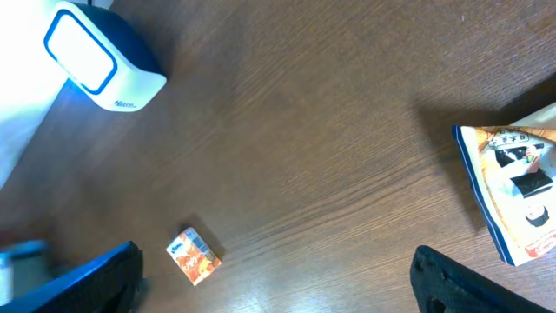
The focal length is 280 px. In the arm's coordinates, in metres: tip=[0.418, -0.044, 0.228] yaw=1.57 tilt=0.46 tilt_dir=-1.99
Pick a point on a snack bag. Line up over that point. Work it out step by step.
Snack bag: pixel (508, 204)
Spot straight below the gripper: (366, 140)
Offset right in the image ≈ 0.116 m
Offset up in the image ≈ -0.032 m
Image right, in the arm's axes = (cos(yaw), sin(yaw)) = (cos(1.57), sin(1.57)) = (0.001, 1.000)
Image up, in the arm's axes = (-sin(yaw), cos(yaw)) = (-1.000, 0.001)
Move = offset right · image right + offset up · image up = 0.116 · (0.001, 1.000) + (-0.032) · (-1.000, 0.001) = (0.032, 0.116) m
Goal = tip + move = (0.418, -0.044) + (0.032, 0.116) = (0.450, 0.072) m
Distance to move = √(0.032² + 0.116²) = 0.120 m
Lined up to begin with (within 0.02 m)? 0.120 ≥ 0.02, so no
